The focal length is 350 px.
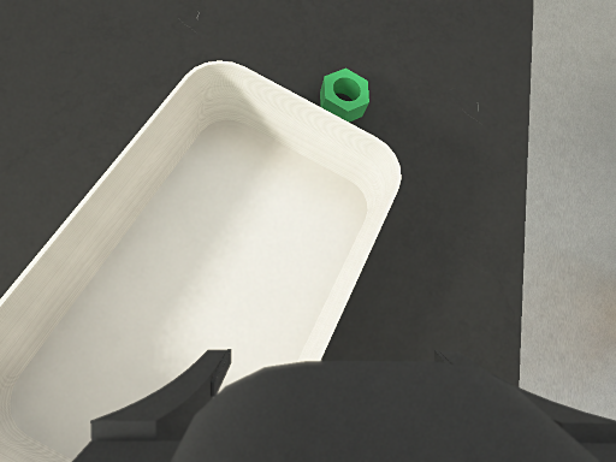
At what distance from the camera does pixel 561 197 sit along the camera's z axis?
1.508m

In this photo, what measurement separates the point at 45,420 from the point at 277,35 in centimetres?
34.8

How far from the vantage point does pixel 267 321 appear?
0.251 meters

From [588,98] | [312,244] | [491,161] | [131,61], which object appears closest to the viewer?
[312,244]

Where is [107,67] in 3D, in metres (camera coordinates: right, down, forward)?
(-0.167, -0.136, 0.294)

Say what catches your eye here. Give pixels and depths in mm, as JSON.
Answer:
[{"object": "nut", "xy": [348, 88], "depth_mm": 316}, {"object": "bin", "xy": [191, 256], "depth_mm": 256}]

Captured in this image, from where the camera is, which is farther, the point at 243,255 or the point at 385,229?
the point at 385,229

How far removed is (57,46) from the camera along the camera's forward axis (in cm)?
29.3

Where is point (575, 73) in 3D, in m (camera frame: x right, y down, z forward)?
(1.329, -0.780, 1.749)

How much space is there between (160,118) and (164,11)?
0.548 ft

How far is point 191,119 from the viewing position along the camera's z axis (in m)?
0.261

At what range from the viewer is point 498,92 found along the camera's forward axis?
355mm

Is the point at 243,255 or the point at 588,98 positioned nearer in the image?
the point at 243,255

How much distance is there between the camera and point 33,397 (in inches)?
8.50

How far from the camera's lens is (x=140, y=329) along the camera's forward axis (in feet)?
0.776

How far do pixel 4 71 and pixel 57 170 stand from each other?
3.88 inches

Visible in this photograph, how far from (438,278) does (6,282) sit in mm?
311

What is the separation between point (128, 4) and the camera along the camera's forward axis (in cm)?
31.7
